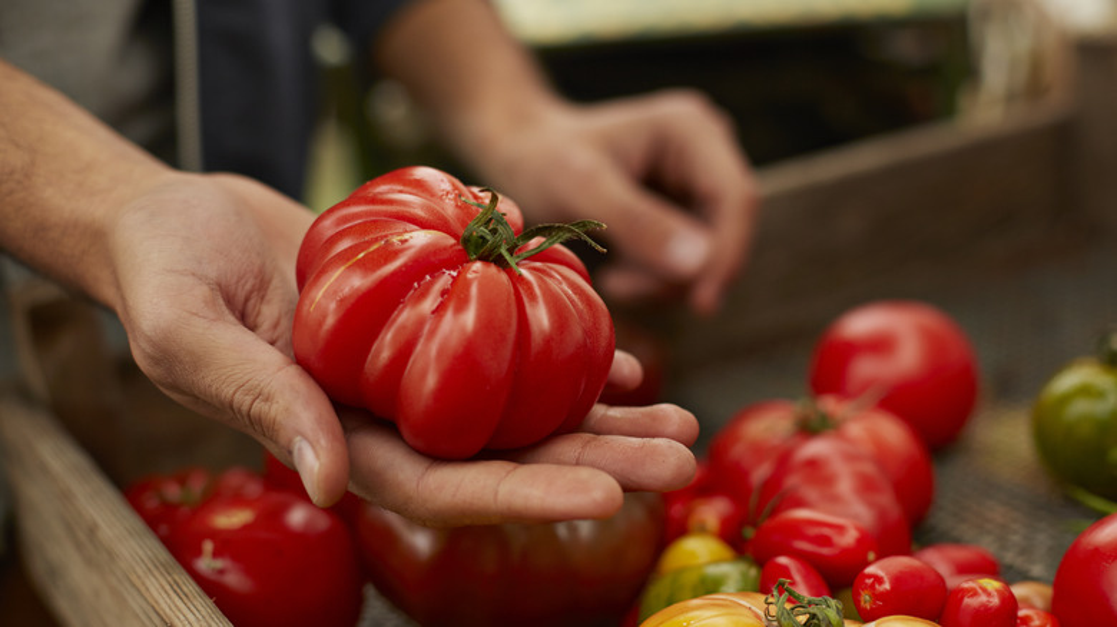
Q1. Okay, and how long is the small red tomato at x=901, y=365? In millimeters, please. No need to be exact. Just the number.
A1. 72

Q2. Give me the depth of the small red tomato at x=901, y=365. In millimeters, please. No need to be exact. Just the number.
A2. 652

